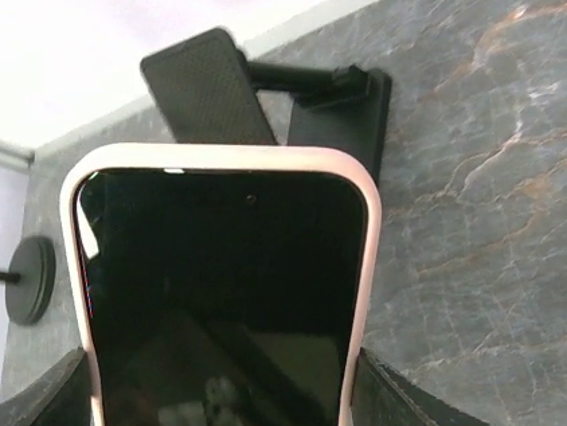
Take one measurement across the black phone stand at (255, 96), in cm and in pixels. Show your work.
True span ≈ 14.1 cm
Edges: (143, 74), (385, 122)
Apparent span = √((385 - 143)² + (122 - 74)²) = 247 px
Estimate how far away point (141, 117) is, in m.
0.516
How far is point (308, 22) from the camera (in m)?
0.381
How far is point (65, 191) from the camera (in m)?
0.123
